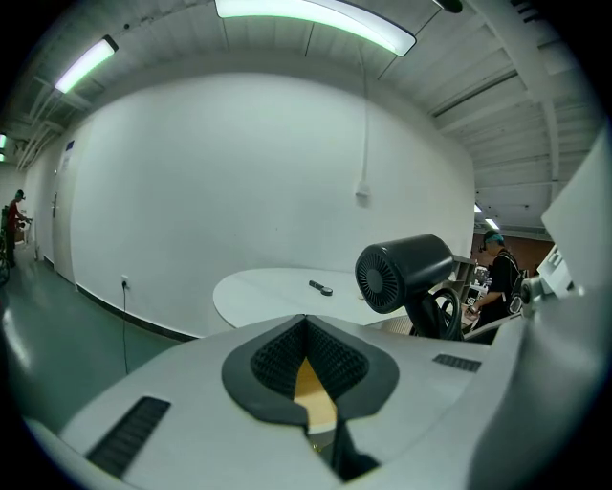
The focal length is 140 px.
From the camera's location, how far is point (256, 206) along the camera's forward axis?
2.691 feet

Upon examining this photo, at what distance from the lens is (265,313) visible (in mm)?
373

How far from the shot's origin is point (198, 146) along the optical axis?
70.5 cm

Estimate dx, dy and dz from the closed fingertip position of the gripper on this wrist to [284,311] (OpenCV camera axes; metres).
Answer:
(-0.069, 0.144, 0.290)

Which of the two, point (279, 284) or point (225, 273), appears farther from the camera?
point (225, 273)

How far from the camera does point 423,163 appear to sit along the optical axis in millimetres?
1019

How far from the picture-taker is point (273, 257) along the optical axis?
86.4cm

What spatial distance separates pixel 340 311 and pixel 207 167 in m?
1.054

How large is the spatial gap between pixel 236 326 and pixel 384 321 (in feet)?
1.454

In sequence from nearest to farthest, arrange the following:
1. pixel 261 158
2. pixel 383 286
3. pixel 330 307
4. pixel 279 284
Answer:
pixel 383 286
pixel 330 307
pixel 279 284
pixel 261 158

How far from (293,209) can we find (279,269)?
36.7cm

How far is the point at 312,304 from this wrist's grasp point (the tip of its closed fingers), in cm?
38.4

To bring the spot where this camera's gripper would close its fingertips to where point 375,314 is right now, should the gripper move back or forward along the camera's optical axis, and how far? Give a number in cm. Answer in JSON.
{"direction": "forward", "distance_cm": 32.6}

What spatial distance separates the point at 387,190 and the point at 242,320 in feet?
3.846

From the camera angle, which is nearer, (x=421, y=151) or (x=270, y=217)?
(x=270, y=217)

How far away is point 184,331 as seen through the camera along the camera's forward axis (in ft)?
2.581

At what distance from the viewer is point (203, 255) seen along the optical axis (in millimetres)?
784

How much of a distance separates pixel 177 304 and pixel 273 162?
1160mm

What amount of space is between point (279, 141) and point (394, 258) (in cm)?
99.2

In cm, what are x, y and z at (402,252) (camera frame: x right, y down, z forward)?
(8.9, 0.7, 11.8)

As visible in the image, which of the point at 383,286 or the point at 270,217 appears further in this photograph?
the point at 270,217

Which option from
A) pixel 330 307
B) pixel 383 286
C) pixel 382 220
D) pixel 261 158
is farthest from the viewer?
pixel 382 220

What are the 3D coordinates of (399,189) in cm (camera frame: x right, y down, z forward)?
(74.1, -43.2, 98.6)

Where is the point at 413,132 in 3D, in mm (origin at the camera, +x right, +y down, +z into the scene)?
(1034, -1073, 979)

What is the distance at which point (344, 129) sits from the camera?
865 millimetres

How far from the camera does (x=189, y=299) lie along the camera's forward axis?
0.785 m

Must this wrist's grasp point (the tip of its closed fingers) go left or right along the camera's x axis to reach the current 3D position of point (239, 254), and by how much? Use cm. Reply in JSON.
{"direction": "left", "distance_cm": 40.5}
